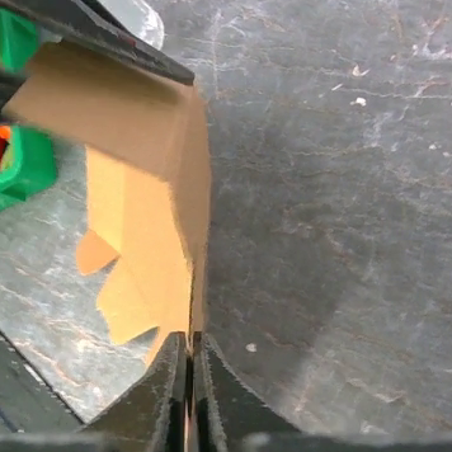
Q: Sighting down the gripper, is the cardboard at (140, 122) within 1.8 cm of that line? Answer in JSON.
A: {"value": false}
Q: What distance along the pointing axis separates the jaws from the cardboard, in centimeters? Answer in JSON.
A: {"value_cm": 6.6}
